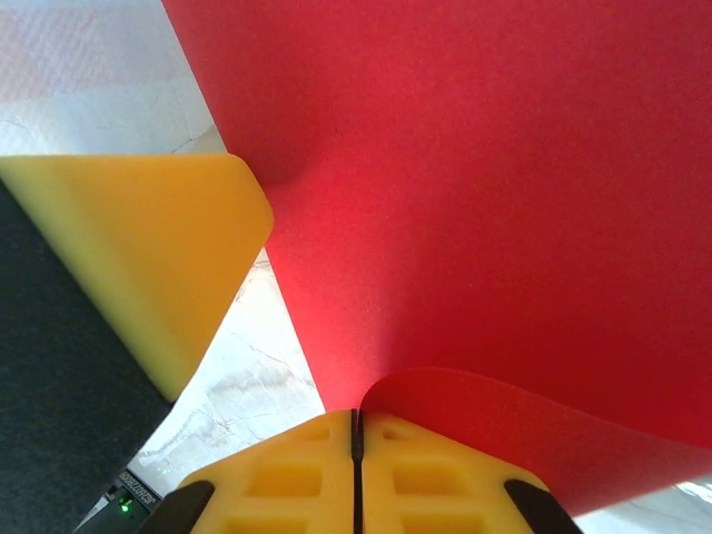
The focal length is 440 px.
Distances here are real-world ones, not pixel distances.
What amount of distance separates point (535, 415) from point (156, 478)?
31.9 cm

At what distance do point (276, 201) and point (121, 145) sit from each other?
6.3 centimetres

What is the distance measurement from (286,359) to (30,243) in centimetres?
8.3

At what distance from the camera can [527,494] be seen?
0.058 meters

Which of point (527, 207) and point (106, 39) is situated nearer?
point (527, 207)

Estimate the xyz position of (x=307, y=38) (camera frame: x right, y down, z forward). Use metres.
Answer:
(-0.007, -0.038, 0.072)

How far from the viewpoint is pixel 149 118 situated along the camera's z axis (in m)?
0.111

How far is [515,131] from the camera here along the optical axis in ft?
0.195

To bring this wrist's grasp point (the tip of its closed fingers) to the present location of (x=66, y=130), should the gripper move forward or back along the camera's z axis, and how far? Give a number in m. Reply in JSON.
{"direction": "forward", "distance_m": 0.051}

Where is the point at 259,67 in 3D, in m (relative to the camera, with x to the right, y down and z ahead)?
(-0.017, -0.037, 0.081)

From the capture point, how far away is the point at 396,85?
6.7 centimetres

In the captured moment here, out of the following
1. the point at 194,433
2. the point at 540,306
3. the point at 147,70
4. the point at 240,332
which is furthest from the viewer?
the point at 194,433

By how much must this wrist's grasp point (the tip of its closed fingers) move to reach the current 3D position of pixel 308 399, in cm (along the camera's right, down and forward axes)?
(-1.4, 0.3, 3.4)

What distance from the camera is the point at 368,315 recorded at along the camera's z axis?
0.306 feet

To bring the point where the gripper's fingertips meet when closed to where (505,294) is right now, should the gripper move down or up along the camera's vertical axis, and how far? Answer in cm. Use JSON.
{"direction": "up", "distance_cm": 3.1}

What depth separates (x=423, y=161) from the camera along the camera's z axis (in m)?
0.070

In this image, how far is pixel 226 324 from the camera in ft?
0.447

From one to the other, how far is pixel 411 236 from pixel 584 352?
3.3cm

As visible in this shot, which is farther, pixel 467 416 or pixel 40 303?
pixel 467 416

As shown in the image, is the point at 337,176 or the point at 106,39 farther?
the point at 106,39

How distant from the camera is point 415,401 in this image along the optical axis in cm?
8.5

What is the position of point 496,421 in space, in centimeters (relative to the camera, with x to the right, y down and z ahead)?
(2.5, 2.6, 7.5)

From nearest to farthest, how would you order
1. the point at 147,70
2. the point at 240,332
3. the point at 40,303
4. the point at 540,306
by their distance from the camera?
the point at 40,303 < the point at 540,306 < the point at 147,70 < the point at 240,332

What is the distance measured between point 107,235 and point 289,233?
47 mm

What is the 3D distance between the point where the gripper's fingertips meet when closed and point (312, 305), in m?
0.030

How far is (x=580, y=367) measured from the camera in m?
0.069
